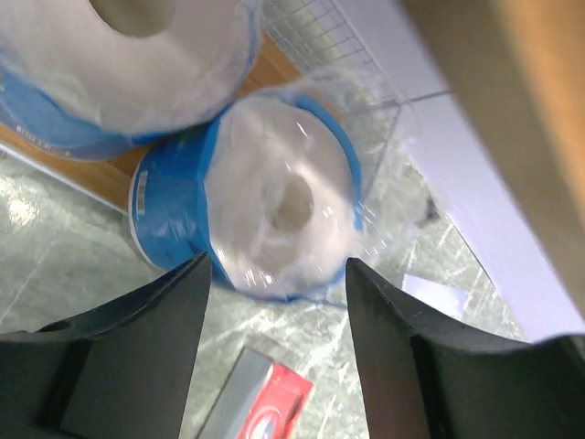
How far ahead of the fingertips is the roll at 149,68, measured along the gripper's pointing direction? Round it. 5 centimeters.
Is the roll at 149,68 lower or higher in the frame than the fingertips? The roll at 149,68 is higher in the frame.
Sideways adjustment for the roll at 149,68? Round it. Roughly 5 centimeters to the left for the roll at 149,68.
